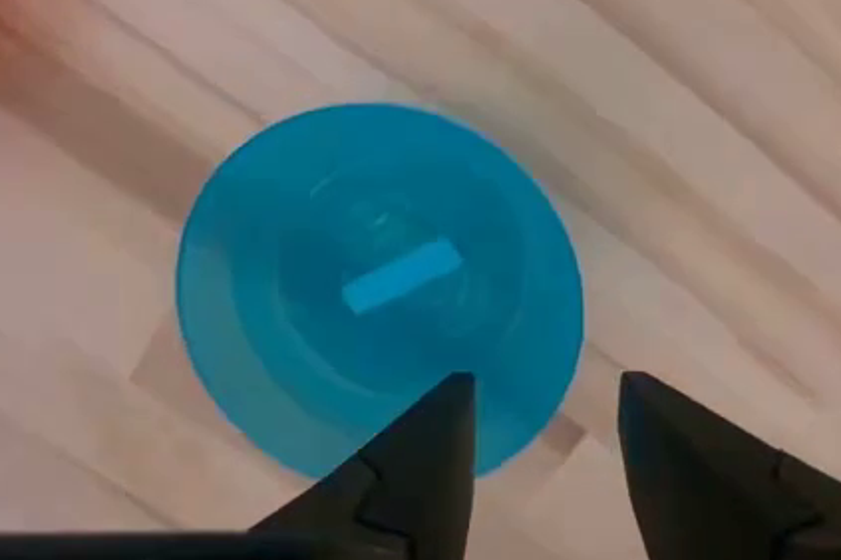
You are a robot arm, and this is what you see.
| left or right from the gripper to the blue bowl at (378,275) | left |
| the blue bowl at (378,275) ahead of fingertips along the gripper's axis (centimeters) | 11.7 |
